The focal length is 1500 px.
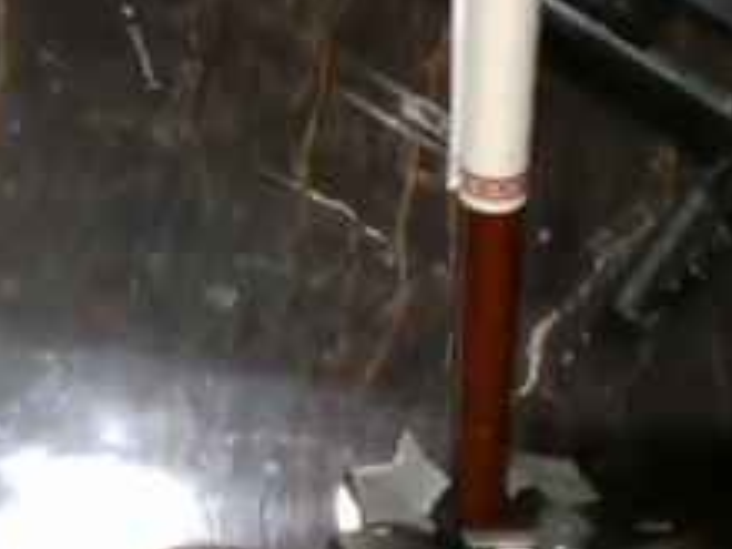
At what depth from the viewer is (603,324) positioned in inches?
18.02

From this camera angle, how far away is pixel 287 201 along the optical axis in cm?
45.9

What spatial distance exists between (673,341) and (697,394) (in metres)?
0.016

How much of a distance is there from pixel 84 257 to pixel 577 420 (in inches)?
6.05

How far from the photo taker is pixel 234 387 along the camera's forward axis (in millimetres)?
449

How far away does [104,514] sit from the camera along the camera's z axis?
0.442 meters

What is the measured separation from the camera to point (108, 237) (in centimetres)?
45.5

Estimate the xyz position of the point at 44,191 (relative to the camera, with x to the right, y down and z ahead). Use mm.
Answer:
(-99, -25, 456)

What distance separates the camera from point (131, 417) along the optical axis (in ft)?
1.464

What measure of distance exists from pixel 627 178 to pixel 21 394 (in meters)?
0.194

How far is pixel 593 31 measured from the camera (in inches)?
15.61

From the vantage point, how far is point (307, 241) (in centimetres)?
45.8

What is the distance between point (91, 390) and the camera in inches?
17.60

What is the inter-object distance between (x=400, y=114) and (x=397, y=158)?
0.014 meters

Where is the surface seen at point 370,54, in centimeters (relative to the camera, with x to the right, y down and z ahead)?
(0.2, -6.8, 46.8)

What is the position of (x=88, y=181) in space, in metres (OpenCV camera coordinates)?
(-0.085, -0.028, 0.457)
